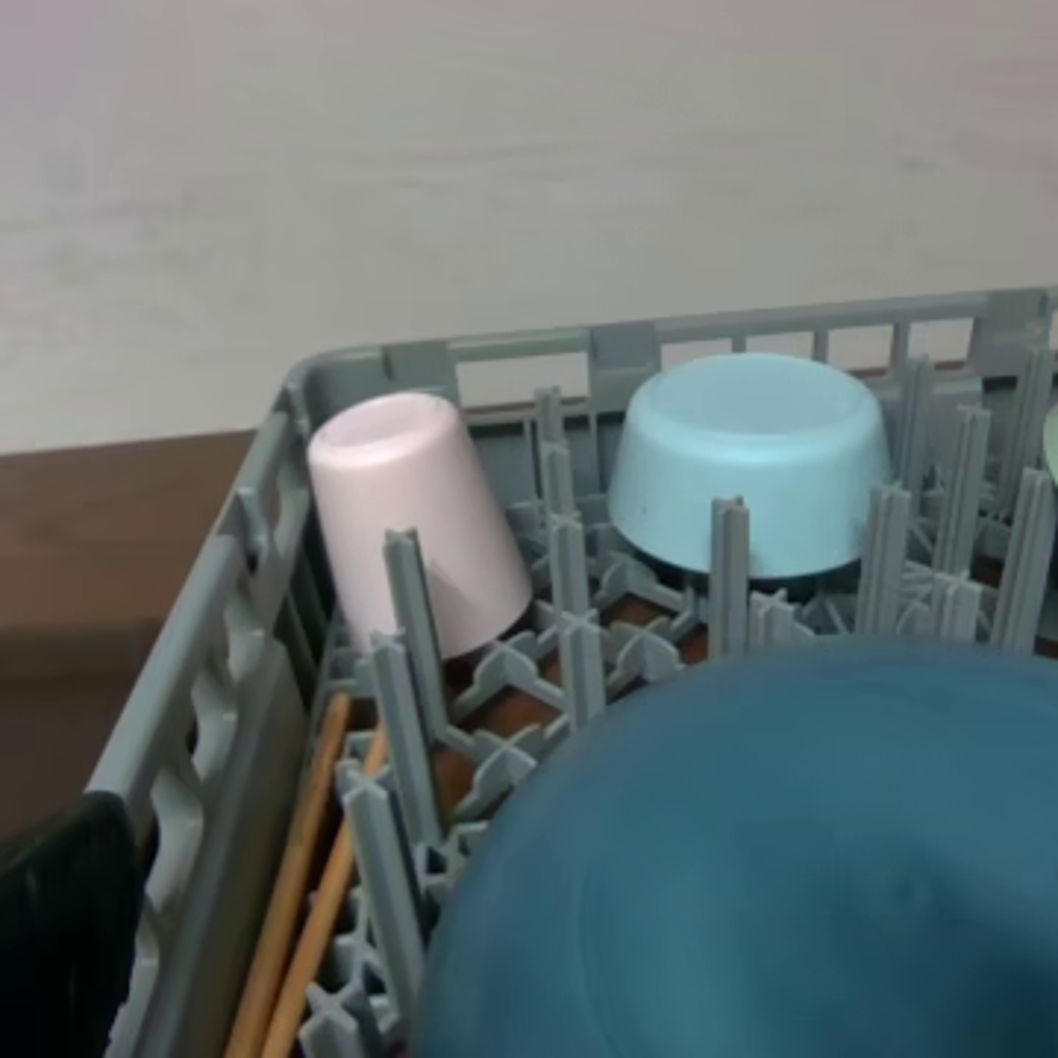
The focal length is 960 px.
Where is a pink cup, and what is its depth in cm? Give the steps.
Position in the image: (395, 459)
Edge pixels: (376, 401), (455, 654)
Span in the image = √((455 - 376)² + (654 - 401)²) = 265 px
Physical span ≈ 9.8 cm
Depth = focal length · physical span / span in the image = 960 · 9.8 / 265 = 35.5 cm
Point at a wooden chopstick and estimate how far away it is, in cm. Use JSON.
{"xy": [315, 797], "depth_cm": 30.3}
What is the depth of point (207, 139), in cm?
52.4
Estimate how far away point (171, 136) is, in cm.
52.1
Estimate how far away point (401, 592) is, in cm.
30.5
